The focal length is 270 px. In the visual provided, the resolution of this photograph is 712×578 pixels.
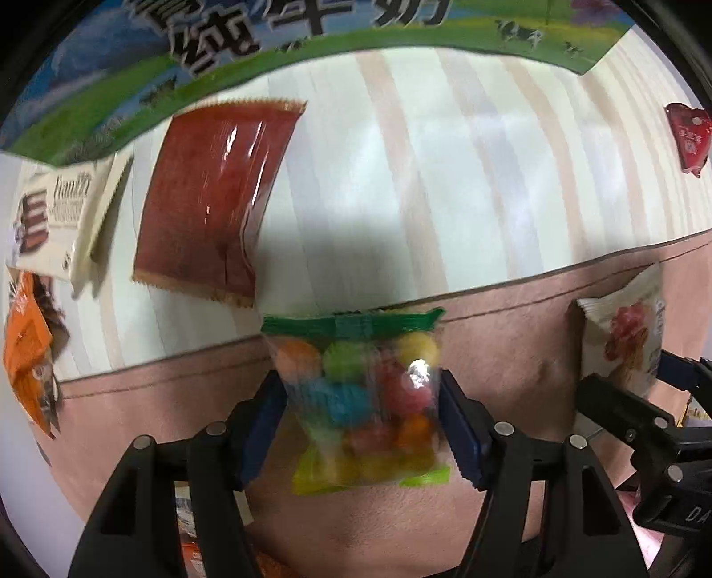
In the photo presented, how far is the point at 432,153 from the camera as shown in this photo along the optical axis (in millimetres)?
120

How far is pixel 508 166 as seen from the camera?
0.117 m

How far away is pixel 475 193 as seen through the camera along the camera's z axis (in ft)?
0.398

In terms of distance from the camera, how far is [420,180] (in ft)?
0.400

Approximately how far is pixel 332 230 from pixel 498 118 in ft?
0.375

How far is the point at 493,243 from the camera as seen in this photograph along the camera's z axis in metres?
0.122

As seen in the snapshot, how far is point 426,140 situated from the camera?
0.389 feet

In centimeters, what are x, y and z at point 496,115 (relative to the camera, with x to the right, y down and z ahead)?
(7.8, -10.3, 11.2)

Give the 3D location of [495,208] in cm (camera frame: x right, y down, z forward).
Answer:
(7.1, -4.7, 12.1)

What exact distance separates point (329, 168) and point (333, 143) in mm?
14

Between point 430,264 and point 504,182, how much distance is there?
6.2 centimetres

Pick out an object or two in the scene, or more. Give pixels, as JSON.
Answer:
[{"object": "orange packet", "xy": [29, 351]}, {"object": "white biscuit packet", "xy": [58, 222]}, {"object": "milk carton", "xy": [311, 40]}, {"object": "red packet", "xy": [687, 133]}, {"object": "brown packet", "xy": [213, 200]}, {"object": "candy bag", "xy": [360, 400]}]

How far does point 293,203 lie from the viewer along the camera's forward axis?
125 mm

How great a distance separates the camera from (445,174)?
0.121 m

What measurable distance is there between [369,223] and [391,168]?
0.030m
